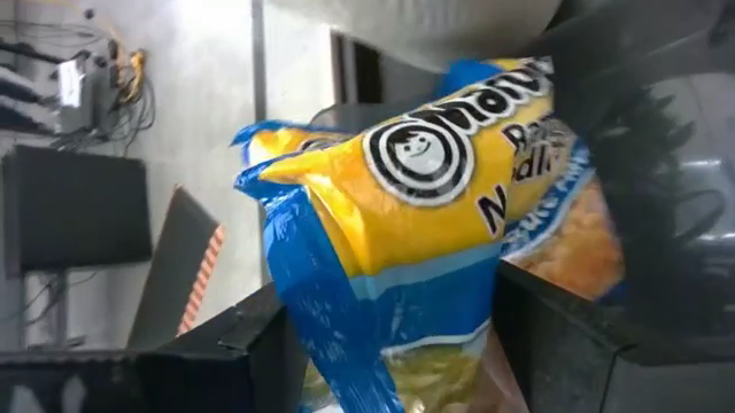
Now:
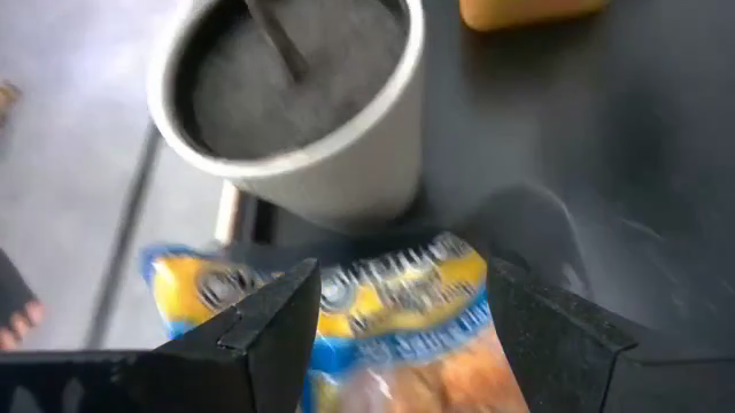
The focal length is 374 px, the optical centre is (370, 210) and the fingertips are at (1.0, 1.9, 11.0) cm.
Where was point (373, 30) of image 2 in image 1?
out of view
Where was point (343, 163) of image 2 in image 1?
out of view
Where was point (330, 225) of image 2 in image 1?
[445, 58]
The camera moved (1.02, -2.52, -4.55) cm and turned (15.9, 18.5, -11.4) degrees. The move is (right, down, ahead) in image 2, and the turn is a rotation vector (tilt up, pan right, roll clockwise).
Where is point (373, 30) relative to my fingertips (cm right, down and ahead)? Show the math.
Same point in image 1: out of view, so can't triangulate
Estimated depth ~ 17.7 cm
Right of the camera = (x - centre x) * depth / focal length = (373 - 370) * 17.7 / 374 = 0.1 cm
Down from the camera = (y - centre y) * depth / focal length = (30 - 210) * 17.7 / 374 = -8.5 cm
Offset = (right, down, depth) - fingertips = (0.1, -8.5, 17.7) - (1.0, 1.9, 11.0) = (-0.9, -10.4, 6.7) cm
If I closed now, would that point be between the fingertips? no
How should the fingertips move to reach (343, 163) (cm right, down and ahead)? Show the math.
Same point in image 1: out of view, so can't triangulate
Estimated depth ~ 14.9 cm
Right of the camera = (x - centre x) * depth / focal length = (343 - 370) * 14.9 / 374 = -1.1 cm
Down from the camera = (y - centre y) * depth / focal length = (163 - 210) * 14.9 / 374 = -1.9 cm
Offset = (right, down, depth) - fingertips = (-1.1, -1.9, 14.9) - (1.0, 1.9, 11.0) = (-2.1, -3.8, 3.9) cm
If I closed now, would that point be between the fingertips? no
